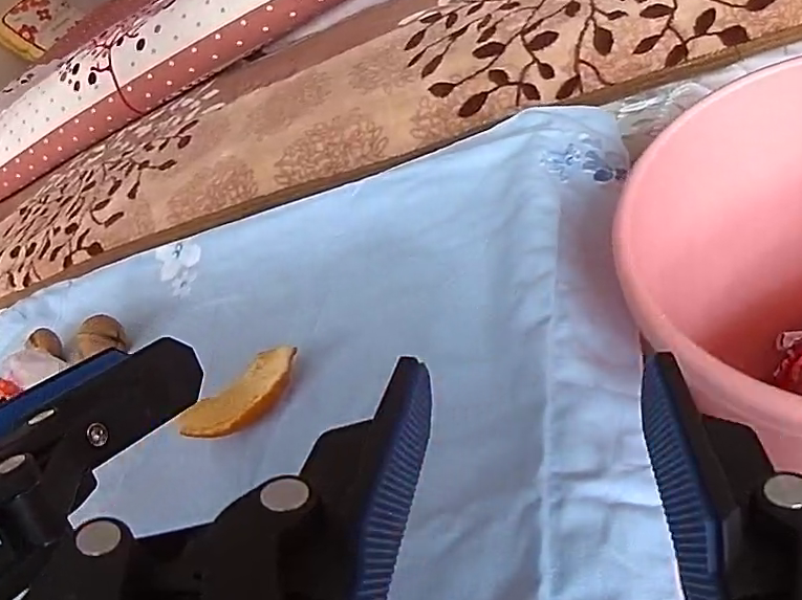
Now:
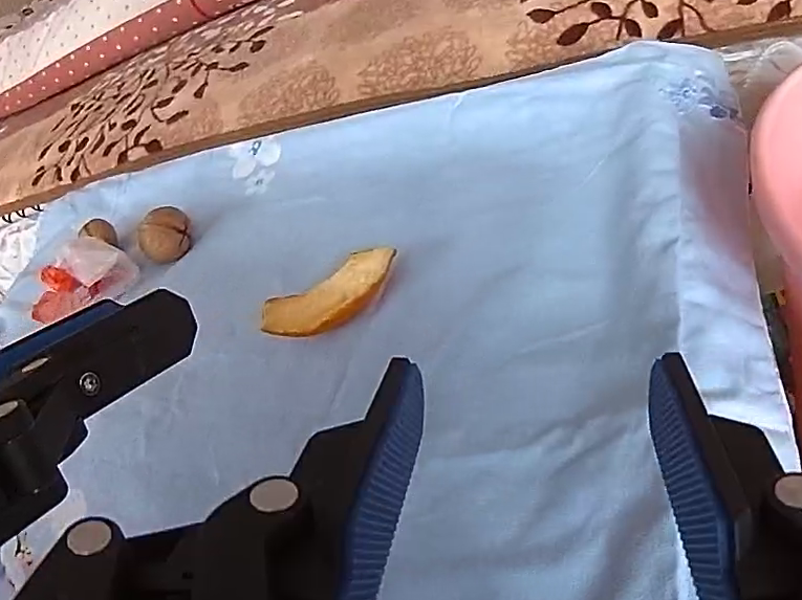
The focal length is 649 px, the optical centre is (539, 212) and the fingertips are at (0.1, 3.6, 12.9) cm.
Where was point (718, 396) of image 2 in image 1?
[582, 477]
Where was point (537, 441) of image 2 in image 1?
[422, 526]
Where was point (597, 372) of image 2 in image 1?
[475, 457]
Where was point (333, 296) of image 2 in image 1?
[243, 397]
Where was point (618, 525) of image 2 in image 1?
out of view
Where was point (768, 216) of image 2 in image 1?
[624, 292]
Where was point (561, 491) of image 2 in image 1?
[443, 574]
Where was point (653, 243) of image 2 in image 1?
[525, 324]
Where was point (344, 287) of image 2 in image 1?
[252, 387]
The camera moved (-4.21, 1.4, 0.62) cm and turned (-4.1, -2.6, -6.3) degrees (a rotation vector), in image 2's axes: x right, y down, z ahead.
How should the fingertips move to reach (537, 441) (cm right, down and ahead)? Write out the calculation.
Match in image 1: (422, 526)
Lens distortion: too large to triangulate
Depth ≈ 20.9 cm
Right of the camera ≈ -0.1 cm
Down from the camera ≈ 7.7 cm
From the fingertips = (right, down, depth) - fingertips = (-0.1, 7.7, 20.9) - (0.1, 3.6, 12.9) = (-0.2, 4.1, 8.0) cm
Would the fingertips close on that exact spot? no
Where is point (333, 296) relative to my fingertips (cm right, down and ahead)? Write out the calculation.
Match in image 1: (243, 397)
Lens distortion: too large to triangulate
Depth ≈ 27.8 cm
Right of the camera ≈ -9.2 cm
Down from the camera ≈ 3.8 cm
From the fingertips = (right, down, depth) - fingertips = (-9.2, 3.8, 27.8) - (0.1, 3.6, 12.9) = (-9.3, 0.2, 14.9) cm
Would the fingertips close on that exact spot? no
